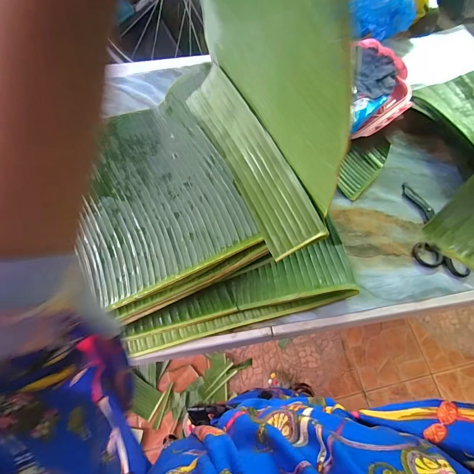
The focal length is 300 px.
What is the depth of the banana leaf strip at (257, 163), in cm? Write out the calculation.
Edge pixels: (207, 75), (304, 246)
Actual span: about 29.6 cm
Apparent span = sqrt((304 - 207)^2 + (246 - 75)^2) = 197 px
Distance = focal length * actual span / apparent span = 300 * 29.6 / 197 = 45.1 cm
